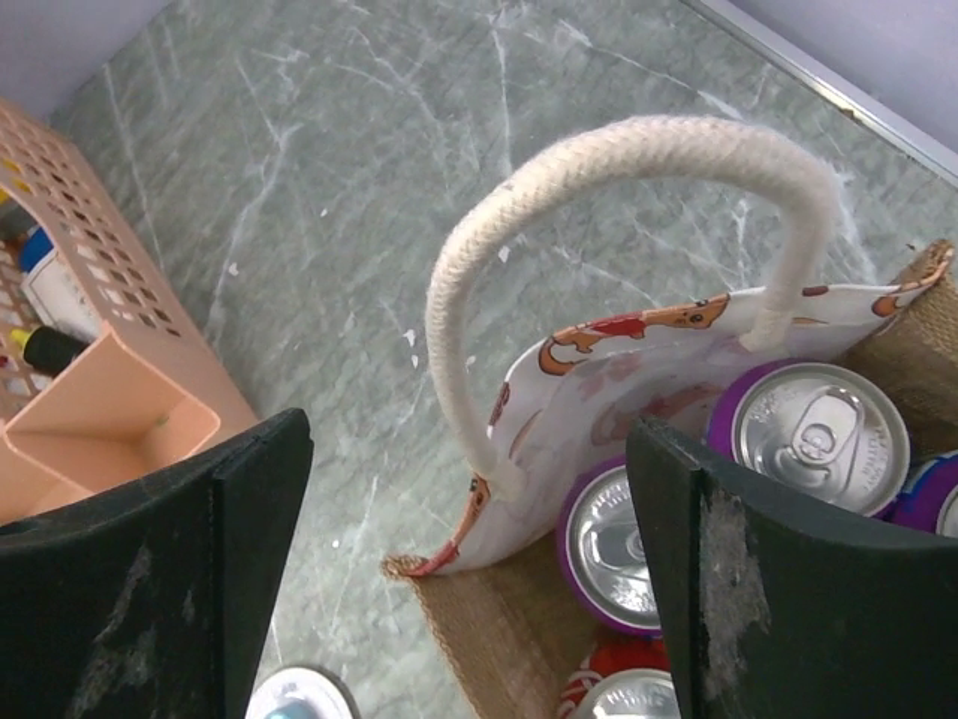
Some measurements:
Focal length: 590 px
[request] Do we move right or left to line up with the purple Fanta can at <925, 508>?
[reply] Right
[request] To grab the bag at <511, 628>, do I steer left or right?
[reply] Right
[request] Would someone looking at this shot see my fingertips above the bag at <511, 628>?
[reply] Yes
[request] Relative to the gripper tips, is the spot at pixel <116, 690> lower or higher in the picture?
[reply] Lower
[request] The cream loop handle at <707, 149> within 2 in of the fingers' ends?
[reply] No
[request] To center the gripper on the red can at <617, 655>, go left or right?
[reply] Right
